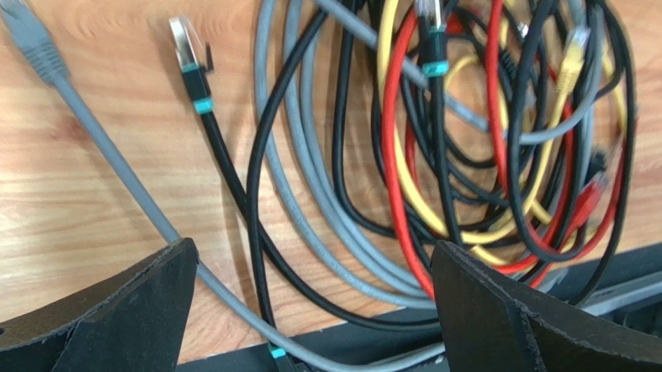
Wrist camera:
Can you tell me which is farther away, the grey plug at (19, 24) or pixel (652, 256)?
Pixel (652, 256)
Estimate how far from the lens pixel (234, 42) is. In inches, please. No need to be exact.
9 inches
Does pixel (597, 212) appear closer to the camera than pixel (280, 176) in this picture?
No
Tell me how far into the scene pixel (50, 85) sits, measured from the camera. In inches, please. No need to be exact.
8 inches
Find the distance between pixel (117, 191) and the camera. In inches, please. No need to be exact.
8 inches
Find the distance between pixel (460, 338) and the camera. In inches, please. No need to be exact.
5 inches
